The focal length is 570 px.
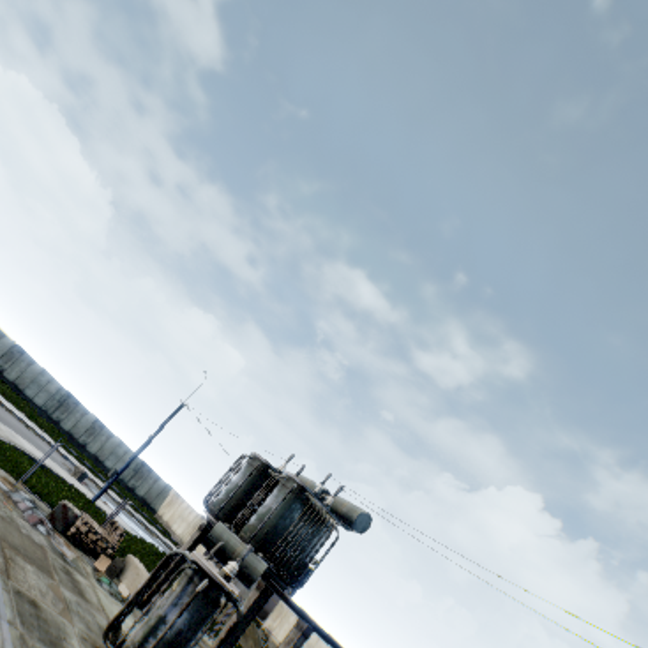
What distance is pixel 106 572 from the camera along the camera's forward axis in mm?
18334

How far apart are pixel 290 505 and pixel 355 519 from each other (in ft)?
8.78

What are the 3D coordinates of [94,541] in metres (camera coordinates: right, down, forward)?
(-8.31, 7.82, 19.40)

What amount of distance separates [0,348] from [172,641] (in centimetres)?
4570

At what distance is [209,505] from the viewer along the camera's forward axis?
70.0 feet

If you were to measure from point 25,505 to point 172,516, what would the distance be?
41.0 m

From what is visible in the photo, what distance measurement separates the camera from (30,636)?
10.0 m

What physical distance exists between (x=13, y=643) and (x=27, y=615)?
160 cm

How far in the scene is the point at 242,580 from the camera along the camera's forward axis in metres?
15.0

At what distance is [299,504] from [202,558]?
6020 millimetres

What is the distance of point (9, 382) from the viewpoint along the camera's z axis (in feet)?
162

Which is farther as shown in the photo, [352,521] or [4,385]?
[4,385]

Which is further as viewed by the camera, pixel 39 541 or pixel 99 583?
pixel 99 583

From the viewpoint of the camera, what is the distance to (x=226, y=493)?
20.5 meters

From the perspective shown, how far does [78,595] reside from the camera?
47.5 ft

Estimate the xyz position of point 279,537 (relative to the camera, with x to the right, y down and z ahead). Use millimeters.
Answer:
(-1572, 7045, 18602)

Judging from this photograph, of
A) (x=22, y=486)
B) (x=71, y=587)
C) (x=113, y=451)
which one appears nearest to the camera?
(x=71, y=587)

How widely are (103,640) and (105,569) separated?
22.3 feet

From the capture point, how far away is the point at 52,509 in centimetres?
1990

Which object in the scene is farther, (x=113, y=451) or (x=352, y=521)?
(x=113, y=451)

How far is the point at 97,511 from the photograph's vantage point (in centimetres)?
2882

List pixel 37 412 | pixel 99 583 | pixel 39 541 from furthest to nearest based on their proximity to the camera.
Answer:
pixel 37 412, pixel 99 583, pixel 39 541

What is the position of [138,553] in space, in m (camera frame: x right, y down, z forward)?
(-9.18, 11.25, 26.72)
